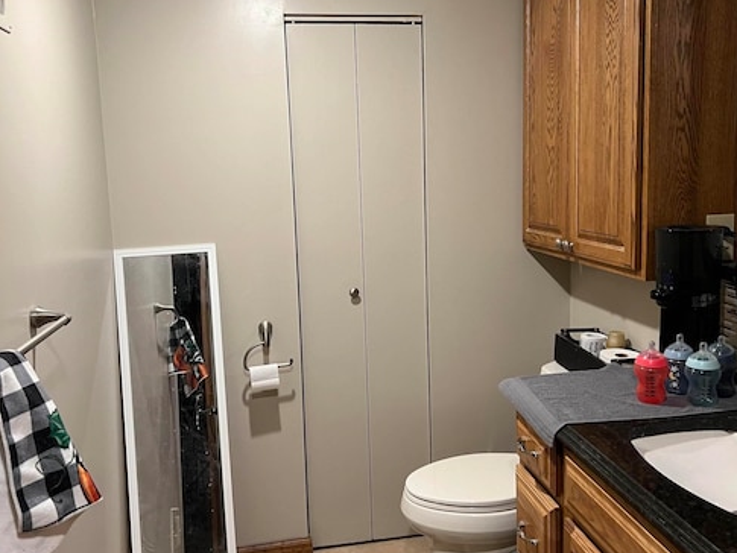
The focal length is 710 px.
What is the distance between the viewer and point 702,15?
189cm

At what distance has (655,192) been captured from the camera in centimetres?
195

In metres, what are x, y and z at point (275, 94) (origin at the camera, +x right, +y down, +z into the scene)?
(-0.34, -0.68, 2.65)

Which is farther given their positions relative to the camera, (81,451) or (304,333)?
(304,333)

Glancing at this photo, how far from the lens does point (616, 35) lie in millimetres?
2012

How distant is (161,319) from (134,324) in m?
0.10

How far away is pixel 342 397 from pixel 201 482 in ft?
2.03

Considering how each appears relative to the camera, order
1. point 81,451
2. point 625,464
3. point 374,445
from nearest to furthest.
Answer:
point 625,464 < point 81,451 < point 374,445

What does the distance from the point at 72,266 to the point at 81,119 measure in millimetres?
513

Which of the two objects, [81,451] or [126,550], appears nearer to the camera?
[81,451]

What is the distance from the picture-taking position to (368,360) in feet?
9.40

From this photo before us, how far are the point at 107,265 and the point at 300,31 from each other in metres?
1.10

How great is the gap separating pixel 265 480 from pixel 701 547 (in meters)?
1.99

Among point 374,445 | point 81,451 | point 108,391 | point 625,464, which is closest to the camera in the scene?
point 625,464

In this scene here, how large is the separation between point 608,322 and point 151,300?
1702 mm

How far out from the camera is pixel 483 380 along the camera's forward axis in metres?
2.96

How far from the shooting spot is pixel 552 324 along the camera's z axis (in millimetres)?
2958

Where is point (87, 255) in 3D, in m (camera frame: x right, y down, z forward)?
(-0.88, -0.06, 2.25)

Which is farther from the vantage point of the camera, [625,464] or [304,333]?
[304,333]

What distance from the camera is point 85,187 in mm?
2271

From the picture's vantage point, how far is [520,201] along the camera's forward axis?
2.86 m

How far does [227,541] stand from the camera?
268 cm

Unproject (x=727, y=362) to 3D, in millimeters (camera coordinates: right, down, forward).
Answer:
(910, 218, 1787)
